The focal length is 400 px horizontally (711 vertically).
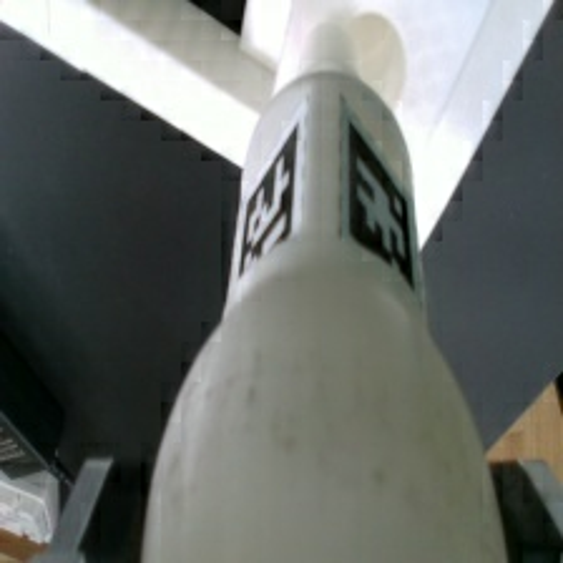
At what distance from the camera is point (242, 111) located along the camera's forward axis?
7.08 inches

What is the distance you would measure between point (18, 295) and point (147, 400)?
106 mm

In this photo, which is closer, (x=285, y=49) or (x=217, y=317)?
(x=285, y=49)

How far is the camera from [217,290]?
10.94 inches

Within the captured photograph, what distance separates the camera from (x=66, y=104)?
0.732 feet

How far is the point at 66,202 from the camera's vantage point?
0.834 ft

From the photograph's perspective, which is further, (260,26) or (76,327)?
(76,327)

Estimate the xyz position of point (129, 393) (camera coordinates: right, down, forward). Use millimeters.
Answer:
(-134, 56, 341)

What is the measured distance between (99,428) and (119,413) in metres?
0.029

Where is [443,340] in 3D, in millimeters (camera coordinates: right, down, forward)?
(111, 25, 281)

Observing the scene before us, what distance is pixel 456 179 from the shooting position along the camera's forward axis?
0.186 m

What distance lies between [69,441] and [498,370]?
1.243 feet

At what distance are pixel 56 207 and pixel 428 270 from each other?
0.240 metres

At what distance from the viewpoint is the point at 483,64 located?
162 millimetres

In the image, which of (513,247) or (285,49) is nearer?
(285,49)

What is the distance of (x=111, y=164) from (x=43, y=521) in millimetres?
255

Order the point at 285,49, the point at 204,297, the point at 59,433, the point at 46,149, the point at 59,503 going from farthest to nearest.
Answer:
the point at 59,503
the point at 59,433
the point at 204,297
the point at 46,149
the point at 285,49

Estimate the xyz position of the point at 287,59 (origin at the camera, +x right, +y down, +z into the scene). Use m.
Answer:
(0.001, -0.043, 0.138)

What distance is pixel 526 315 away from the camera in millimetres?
264

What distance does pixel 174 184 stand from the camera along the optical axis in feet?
0.790

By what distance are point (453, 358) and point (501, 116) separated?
0.374ft

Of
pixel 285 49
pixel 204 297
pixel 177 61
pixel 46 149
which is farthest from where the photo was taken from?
pixel 204 297

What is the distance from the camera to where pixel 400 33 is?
0.125 m
